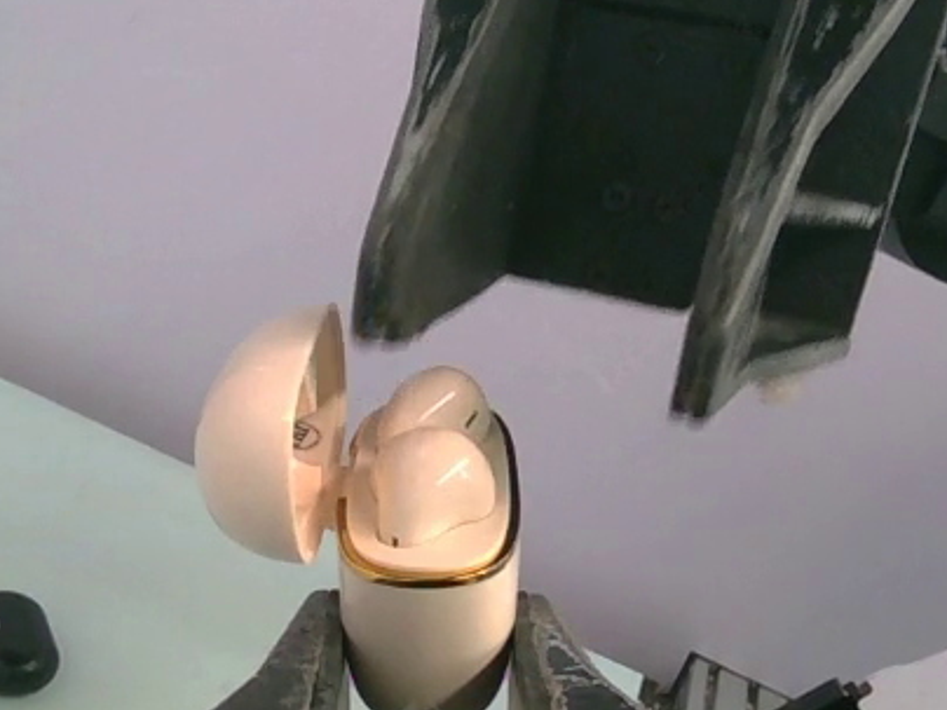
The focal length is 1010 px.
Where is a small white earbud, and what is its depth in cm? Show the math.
Location: (432, 479)
Edges: (373, 492), (494, 477)
Span in the image = √((494 - 373)² + (492 - 477)²) = 122 px
Real span ≈ 1.5 cm
Distance from the camera = focal length × real span / span in the image = 1010 × 1.5 / 122 = 12.4 cm
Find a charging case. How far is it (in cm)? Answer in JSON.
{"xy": [287, 490], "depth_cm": 11.3}
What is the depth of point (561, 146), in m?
0.184
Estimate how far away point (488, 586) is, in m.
0.118
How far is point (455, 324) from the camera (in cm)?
70.2
